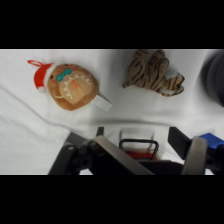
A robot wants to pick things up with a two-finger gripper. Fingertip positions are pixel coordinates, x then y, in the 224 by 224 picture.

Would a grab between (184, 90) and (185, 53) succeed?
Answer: No

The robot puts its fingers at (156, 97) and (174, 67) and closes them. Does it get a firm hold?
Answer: Yes

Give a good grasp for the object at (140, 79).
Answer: [[152, 93], [159, 55]]

